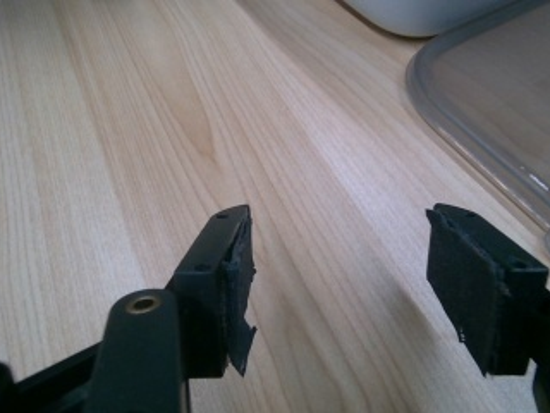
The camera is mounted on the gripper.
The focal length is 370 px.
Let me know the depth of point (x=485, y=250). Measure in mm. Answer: 68 millimetres.
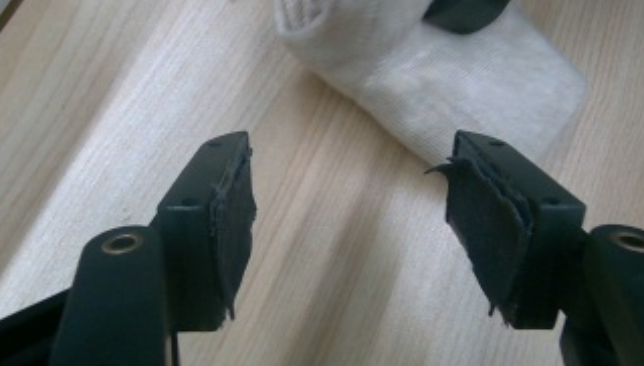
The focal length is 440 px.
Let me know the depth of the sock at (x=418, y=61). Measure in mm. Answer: 126 millimetres.
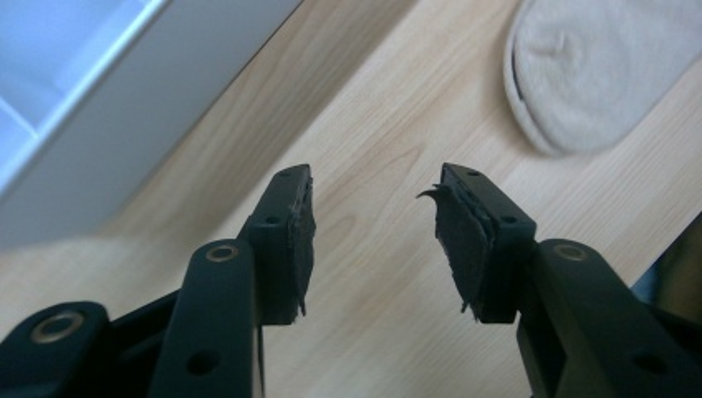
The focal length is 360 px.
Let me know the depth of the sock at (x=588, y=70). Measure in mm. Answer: 180 millimetres.
